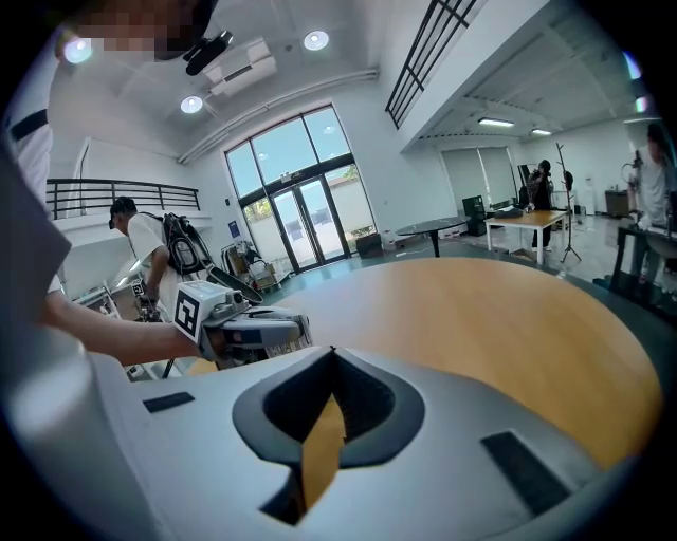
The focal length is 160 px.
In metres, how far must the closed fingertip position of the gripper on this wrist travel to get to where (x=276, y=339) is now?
0.10

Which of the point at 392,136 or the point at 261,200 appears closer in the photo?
the point at 392,136

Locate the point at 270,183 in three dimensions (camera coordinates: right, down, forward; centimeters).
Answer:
(-171.7, -234.8, 378.0)

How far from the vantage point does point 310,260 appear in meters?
4.38

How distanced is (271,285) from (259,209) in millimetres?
2153

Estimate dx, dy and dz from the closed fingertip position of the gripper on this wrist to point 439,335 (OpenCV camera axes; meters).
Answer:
(0.182, 0.054, 0.124)

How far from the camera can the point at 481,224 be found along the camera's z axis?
3044 mm

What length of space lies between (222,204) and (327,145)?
127.98 inches

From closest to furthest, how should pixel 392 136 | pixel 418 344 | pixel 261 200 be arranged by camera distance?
pixel 418 344 → pixel 392 136 → pixel 261 200

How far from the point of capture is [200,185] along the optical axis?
140.98 inches

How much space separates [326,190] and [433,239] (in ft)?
10.33

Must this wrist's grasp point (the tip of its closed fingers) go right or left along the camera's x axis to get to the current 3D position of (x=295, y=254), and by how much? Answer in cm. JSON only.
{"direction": "left", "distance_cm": 108.1}

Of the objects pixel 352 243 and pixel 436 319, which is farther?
pixel 352 243

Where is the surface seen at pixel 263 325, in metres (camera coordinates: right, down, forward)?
(-0.084, 0.064, 0.175)

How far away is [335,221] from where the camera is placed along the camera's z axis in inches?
157.81

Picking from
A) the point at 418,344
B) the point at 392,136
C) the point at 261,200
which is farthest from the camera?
the point at 261,200

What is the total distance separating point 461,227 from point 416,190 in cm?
154.5

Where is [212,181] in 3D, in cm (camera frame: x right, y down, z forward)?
(-352.1, -259.7, 357.1)

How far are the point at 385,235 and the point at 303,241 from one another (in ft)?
7.01

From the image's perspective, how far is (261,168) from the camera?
3.67 metres

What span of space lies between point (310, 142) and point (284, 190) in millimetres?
1452

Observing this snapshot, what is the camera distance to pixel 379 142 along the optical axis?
3.16 metres

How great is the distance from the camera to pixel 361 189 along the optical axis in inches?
147.46

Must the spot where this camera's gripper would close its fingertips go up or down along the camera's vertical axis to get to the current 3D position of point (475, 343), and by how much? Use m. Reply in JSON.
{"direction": "down", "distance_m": 0.055}

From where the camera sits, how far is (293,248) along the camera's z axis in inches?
169.55

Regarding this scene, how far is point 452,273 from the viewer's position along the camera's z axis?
38.7 centimetres

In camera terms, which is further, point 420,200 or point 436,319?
point 420,200
